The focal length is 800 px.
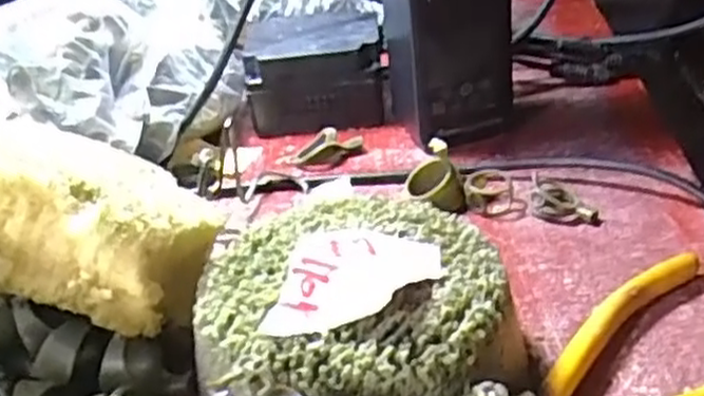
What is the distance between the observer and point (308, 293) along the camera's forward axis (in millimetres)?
247

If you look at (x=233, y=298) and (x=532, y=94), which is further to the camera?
(x=532, y=94)

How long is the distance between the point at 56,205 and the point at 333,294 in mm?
96

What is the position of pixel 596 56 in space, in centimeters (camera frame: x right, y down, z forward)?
(14.3, -8.3, 47.4)

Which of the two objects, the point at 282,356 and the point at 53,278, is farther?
the point at 53,278

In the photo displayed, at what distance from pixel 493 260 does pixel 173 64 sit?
0.229m

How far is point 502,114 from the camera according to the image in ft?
1.394

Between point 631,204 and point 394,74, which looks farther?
point 394,74

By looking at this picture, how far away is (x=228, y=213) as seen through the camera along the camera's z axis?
0.392m

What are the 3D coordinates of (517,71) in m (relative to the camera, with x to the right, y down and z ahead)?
(0.100, -0.077, 0.489)

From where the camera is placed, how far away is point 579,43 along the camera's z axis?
0.474 metres

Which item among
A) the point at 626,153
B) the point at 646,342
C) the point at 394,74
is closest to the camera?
the point at 646,342

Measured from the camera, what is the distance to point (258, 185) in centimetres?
41.0

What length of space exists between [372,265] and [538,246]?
0.117 m

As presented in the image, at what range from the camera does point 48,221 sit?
26.2 centimetres

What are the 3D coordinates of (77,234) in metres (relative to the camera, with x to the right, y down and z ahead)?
(-0.090, 0.012, 0.261)

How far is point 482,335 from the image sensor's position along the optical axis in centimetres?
24.4

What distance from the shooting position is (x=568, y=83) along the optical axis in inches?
18.71

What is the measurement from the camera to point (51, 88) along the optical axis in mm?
362

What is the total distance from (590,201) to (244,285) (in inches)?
7.07

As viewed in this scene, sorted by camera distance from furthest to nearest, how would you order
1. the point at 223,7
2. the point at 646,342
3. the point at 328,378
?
the point at 223,7 → the point at 646,342 → the point at 328,378

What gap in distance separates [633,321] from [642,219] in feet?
0.248

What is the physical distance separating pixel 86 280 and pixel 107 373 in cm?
3.7
